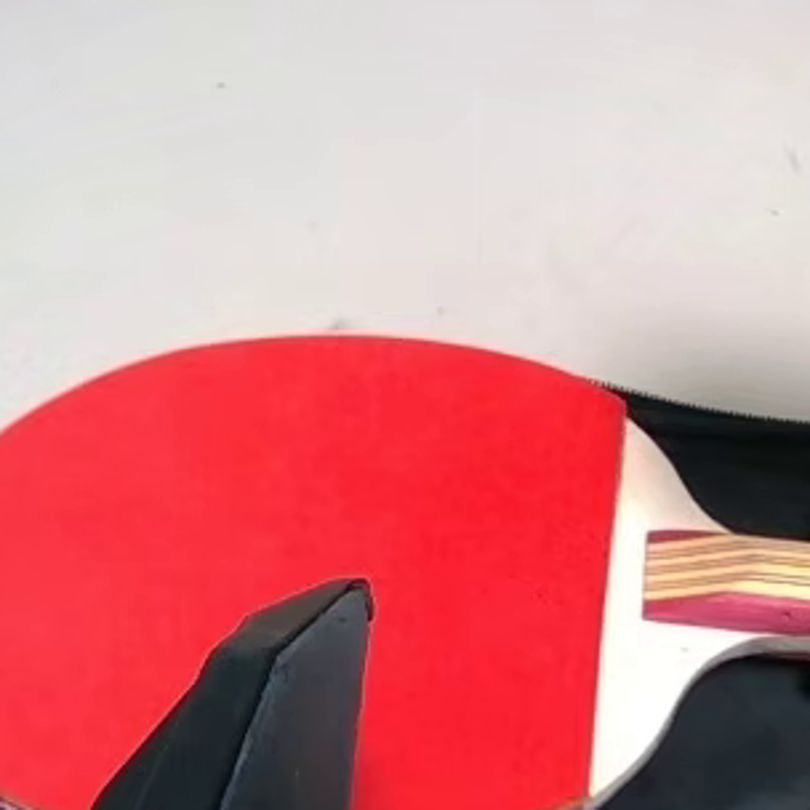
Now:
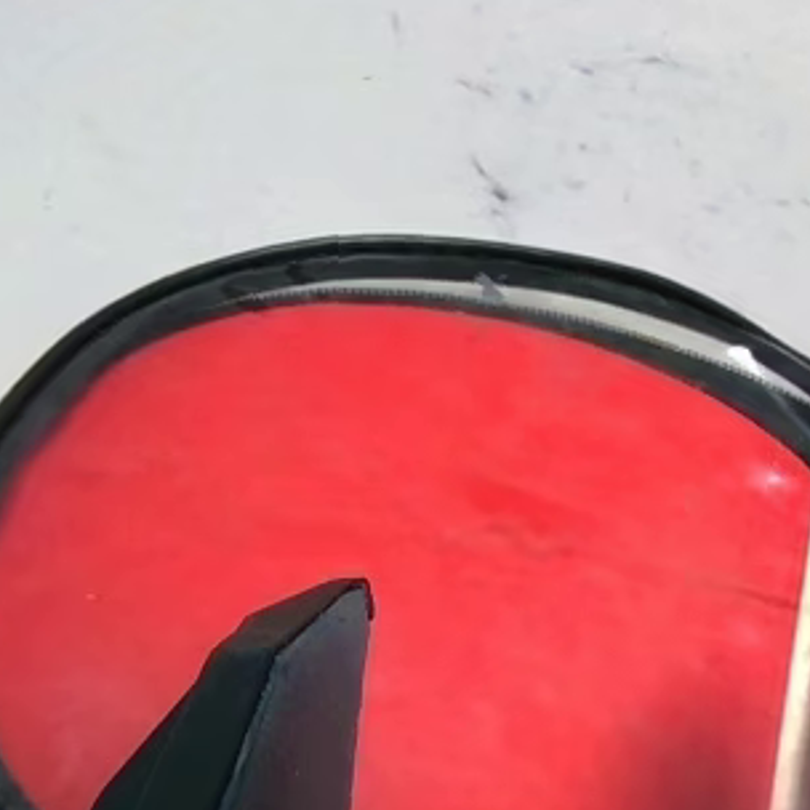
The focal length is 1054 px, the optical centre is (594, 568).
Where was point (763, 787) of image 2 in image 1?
out of view
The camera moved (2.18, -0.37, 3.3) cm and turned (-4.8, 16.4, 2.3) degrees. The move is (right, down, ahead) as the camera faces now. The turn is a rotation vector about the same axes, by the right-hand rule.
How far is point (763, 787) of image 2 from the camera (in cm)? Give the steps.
Same point in image 1: out of view, so can't triangulate
Depth ~ 19.4 cm
